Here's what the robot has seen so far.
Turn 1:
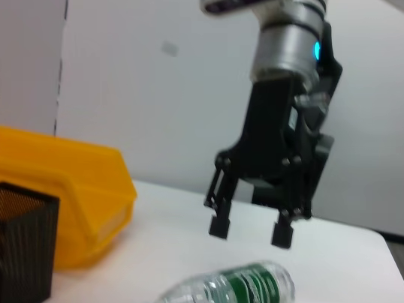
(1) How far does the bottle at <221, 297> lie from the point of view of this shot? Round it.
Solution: 42 centimetres
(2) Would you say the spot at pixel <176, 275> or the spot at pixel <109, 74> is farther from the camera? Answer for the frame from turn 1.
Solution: The spot at pixel <109, 74>
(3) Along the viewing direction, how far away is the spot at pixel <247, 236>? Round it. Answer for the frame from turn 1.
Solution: 69 centimetres
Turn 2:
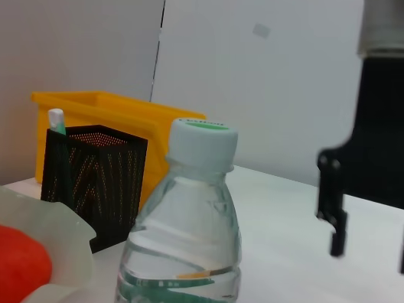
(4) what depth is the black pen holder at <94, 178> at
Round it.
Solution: 43 centimetres
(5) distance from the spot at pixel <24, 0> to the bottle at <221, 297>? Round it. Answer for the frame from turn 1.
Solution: 56 centimetres
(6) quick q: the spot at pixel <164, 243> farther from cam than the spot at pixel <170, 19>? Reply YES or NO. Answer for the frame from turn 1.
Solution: NO
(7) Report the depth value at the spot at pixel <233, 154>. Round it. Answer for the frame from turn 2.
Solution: 22 centimetres
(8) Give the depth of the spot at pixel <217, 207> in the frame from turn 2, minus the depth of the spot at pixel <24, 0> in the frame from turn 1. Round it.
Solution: -50 centimetres
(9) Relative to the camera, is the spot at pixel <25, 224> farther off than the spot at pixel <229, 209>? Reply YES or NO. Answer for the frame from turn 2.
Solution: YES
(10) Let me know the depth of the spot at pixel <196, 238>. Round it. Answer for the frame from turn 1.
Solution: 66 centimetres
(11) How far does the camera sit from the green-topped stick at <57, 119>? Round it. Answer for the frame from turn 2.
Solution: 45 centimetres
